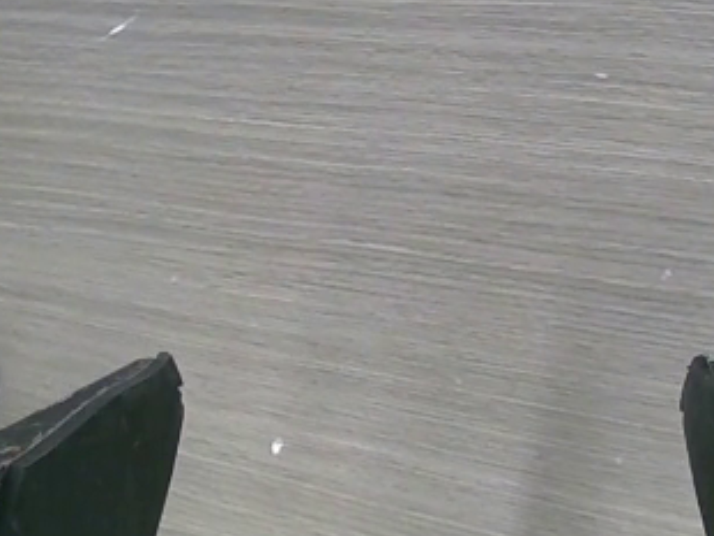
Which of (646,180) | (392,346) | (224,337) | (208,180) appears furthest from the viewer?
(208,180)

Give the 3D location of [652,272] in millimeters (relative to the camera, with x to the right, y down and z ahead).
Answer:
(114, 2, 339)

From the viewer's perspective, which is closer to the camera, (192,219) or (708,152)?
(708,152)

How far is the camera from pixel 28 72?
0.50 m

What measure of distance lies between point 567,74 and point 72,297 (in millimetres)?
253

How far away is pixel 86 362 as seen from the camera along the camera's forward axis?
1.411 ft

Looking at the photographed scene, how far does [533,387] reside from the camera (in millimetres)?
345

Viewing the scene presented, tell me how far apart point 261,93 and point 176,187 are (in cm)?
6.0

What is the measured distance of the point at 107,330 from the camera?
0.43 m

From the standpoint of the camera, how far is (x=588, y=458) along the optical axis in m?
0.33

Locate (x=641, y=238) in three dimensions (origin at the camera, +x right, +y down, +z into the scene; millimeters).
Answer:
(111, -12, 344)

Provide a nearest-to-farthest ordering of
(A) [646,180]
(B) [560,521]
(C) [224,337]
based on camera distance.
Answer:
(B) [560,521], (A) [646,180], (C) [224,337]

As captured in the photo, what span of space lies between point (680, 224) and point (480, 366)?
0.316ft

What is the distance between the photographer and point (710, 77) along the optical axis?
0.35 m

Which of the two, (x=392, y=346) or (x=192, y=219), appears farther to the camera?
(x=192, y=219)

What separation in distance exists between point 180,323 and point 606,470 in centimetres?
20.0

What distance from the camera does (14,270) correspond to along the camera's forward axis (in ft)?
1.52

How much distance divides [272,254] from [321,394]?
0.226ft

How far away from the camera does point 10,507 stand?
98mm

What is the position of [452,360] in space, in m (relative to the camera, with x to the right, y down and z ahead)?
(0.039, 0.037, 0.361)

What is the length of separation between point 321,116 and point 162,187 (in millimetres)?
85

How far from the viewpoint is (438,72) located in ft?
1.31

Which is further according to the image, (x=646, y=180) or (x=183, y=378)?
(x=183, y=378)
